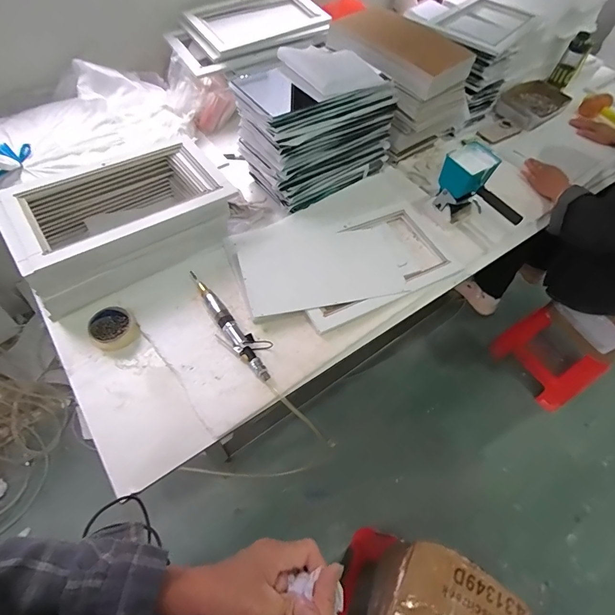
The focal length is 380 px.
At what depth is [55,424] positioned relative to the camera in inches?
60.61

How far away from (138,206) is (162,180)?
9.7 centimetres

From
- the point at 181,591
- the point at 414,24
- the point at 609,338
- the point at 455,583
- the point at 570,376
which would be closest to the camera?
the point at 181,591

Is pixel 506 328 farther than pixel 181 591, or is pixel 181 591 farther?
pixel 506 328

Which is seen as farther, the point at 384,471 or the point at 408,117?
the point at 384,471

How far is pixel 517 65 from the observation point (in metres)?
1.449

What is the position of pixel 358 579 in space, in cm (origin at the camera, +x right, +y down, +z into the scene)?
(15.5, 82.2, 114.4)

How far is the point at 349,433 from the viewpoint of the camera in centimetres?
152.7

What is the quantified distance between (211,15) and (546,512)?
6.984ft

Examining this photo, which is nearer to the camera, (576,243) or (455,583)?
(455,583)

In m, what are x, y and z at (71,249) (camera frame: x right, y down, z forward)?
(-0.453, -0.112, 0.728)

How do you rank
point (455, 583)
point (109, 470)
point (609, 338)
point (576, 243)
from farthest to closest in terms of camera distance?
point (609, 338) → point (576, 243) → point (455, 583) → point (109, 470)

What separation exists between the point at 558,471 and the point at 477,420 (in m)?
0.369

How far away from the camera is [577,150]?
1.269m

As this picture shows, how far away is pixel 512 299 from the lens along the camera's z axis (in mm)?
1691

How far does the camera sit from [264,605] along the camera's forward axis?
1.173 ft

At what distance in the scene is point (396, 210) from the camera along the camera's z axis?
3.432ft

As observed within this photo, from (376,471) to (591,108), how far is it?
1.621 metres

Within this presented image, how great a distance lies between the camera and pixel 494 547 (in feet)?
4.550

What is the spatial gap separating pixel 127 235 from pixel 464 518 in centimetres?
148.2

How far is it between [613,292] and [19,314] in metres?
2.331

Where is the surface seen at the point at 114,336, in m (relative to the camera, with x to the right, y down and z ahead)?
(-0.407, 0.062, 0.800)

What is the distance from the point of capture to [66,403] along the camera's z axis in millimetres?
1558
